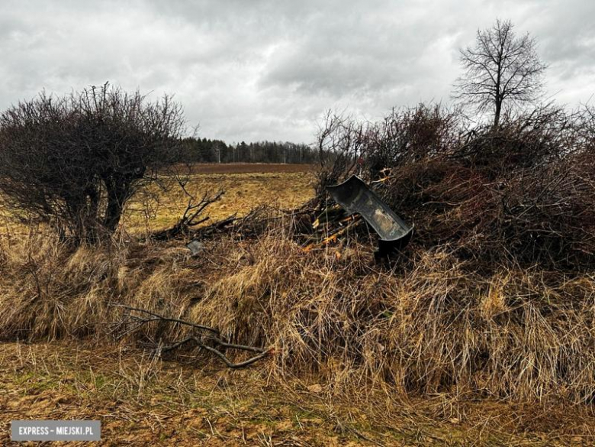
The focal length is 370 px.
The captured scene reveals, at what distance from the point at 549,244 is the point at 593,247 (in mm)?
339

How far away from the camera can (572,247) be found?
357 centimetres

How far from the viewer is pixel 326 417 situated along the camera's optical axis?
2.56 meters

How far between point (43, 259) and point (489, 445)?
5418 millimetres

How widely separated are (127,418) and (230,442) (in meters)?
0.81

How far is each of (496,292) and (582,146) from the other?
2.71m

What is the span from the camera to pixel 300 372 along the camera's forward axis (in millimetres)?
3133

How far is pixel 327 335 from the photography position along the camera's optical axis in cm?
328

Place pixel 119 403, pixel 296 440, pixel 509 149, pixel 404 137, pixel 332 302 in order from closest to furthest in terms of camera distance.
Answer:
pixel 296 440 < pixel 119 403 < pixel 332 302 < pixel 509 149 < pixel 404 137

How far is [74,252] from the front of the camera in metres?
5.33

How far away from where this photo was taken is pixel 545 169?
13.6 ft

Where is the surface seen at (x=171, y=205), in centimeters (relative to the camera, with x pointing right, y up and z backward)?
(-473, 69, -1378)

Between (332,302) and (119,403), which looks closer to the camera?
(119,403)

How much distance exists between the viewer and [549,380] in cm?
270

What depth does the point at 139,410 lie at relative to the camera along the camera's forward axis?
8.75 feet

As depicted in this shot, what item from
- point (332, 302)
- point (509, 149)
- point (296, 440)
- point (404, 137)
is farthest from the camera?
point (404, 137)

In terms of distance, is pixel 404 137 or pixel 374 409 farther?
pixel 404 137

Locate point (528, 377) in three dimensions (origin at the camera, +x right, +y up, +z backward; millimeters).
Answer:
(1725, -1146, -2748)

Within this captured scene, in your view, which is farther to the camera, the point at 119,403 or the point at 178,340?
the point at 178,340

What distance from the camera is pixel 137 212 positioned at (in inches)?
292

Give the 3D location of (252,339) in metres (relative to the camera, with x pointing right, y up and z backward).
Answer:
(-0.43, -1.11, -3.51)

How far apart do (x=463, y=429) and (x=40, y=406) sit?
303cm

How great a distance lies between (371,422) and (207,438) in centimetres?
109
